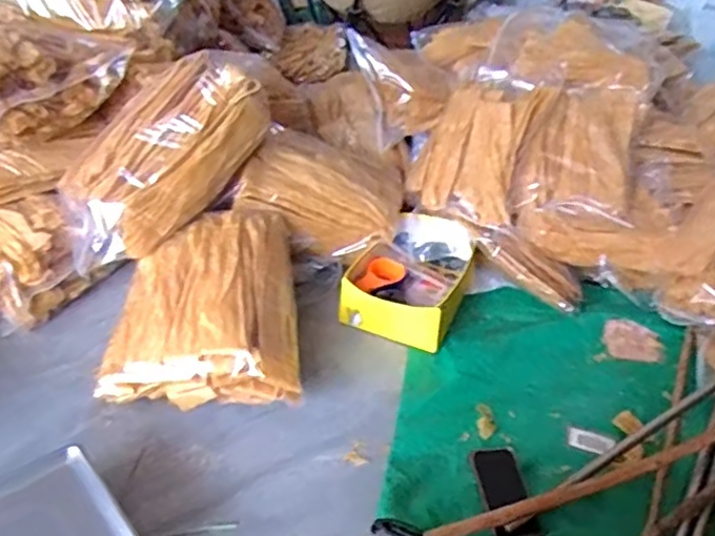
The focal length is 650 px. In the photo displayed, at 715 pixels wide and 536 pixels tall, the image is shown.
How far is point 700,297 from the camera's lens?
1237mm

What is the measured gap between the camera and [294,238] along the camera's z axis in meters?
1.345

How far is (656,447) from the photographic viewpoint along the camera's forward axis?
1.103 meters

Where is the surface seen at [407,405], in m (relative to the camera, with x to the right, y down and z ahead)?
(0.090, 0.248, 1.171)

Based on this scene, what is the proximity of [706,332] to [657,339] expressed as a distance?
0.315 ft

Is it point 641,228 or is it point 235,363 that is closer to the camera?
point 235,363

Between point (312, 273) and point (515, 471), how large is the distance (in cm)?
58.7

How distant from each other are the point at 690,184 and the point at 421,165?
2.017 feet

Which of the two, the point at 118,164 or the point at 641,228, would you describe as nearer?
the point at 118,164

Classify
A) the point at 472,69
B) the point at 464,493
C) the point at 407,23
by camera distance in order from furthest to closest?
1. the point at 407,23
2. the point at 472,69
3. the point at 464,493

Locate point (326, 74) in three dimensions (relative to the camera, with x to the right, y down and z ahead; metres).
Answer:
(-0.090, -0.561, 1.871)

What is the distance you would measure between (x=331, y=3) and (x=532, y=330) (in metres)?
1.234

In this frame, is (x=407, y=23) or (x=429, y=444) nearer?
(x=429, y=444)

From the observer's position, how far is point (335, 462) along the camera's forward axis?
3.439 ft

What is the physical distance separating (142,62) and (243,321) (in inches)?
27.84

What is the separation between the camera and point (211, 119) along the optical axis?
3.885 ft

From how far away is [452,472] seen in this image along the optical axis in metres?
1.061

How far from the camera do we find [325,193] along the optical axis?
53.40 inches

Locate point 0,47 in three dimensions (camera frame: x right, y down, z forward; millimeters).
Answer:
(-709, -438, 1284)

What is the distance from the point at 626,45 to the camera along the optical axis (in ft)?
5.429

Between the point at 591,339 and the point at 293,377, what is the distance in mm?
648

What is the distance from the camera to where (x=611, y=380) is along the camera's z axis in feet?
4.126

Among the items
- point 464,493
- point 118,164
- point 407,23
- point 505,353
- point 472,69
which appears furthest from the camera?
point 407,23
